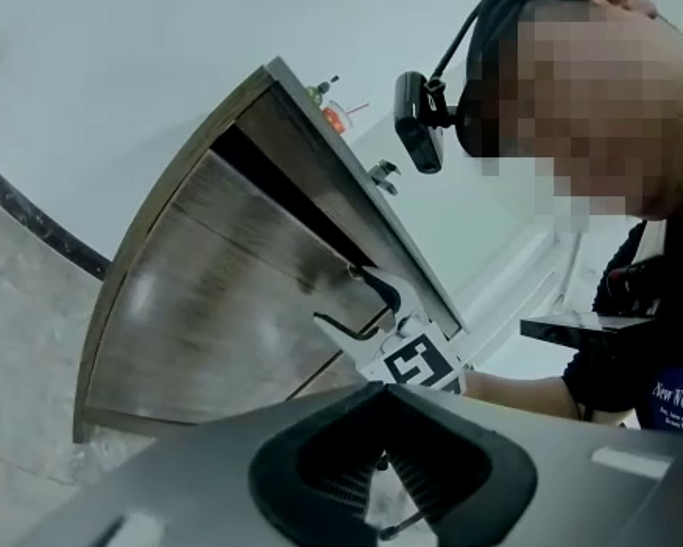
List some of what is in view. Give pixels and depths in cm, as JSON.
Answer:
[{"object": "cabinet", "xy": [220, 298], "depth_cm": 28.1}]

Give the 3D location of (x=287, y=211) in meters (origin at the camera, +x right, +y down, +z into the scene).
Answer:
(-0.059, -0.067, 0.253)

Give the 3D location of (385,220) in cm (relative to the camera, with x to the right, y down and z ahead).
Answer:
(5.8, -7.1, 30.6)

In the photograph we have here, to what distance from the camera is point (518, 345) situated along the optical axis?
3.544 metres

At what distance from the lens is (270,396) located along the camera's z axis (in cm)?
45.9

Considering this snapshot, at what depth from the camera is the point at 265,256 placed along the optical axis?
27.4cm

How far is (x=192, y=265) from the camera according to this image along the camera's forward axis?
0.242 m

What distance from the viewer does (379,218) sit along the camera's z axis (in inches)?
11.88

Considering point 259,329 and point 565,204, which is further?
point 565,204

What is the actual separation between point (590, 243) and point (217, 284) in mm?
3616

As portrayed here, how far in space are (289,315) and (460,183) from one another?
122.1 centimetres

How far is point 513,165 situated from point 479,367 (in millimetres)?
2954

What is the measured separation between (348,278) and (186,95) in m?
0.645

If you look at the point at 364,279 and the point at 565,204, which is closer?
the point at 364,279

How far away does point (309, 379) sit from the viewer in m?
0.475

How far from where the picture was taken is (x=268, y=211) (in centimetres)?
24.3

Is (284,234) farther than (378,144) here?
No

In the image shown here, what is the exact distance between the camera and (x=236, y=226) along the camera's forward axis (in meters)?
0.239
